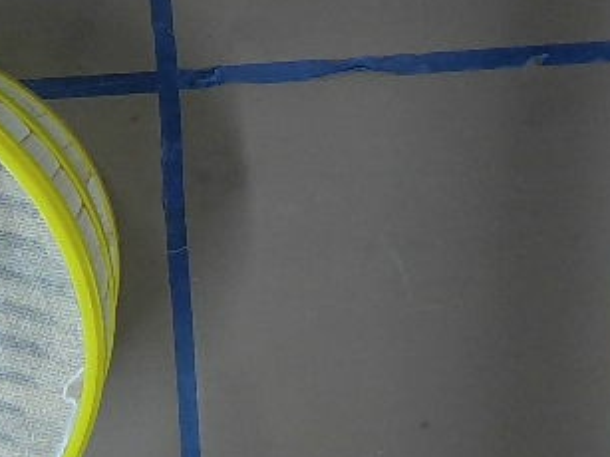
### distance from camera to the point at (x=271, y=153), in inches? Format: JSON
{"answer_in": 18}

### How far does the camera sit from the point at (x=122, y=318), in inches? Format: JSON
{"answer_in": 18}

### How far off is the point at (x=430, y=88) from whoever took this picture, in inches? Format: JSON
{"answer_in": 18}

### Is the point at (x=571, y=159) nearer than 10 inches to the camera or not? Format: JSON
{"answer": false}

### Depth of the point at (x=392, y=211) from the viewer, in inches? Format: JSON
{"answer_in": 18}

### What's the camera's distance to the point at (x=88, y=10), in inches? Format: JSON
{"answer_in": 17}

### How far away from the viewer does the point at (x=205, y=16) sit, in inches? Format: JSON
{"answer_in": 17}

